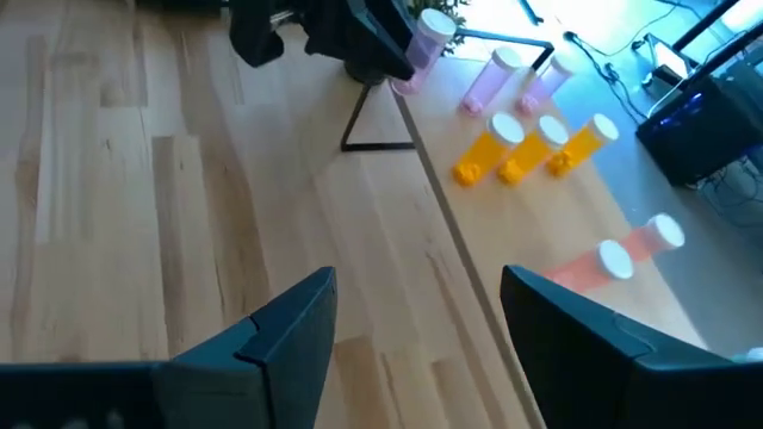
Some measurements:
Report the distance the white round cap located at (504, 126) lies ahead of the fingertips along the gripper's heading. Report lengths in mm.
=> 178
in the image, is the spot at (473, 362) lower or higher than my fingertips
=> Lower.
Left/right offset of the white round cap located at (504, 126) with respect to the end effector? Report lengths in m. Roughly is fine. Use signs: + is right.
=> 0.07
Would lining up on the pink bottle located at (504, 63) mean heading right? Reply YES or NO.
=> YES.
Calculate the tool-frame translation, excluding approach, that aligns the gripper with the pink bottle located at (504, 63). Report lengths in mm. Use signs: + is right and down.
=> 85, -61
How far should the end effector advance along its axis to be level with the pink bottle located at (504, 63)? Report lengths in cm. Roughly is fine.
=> 25
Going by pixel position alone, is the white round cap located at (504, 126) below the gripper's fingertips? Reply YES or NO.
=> NO.
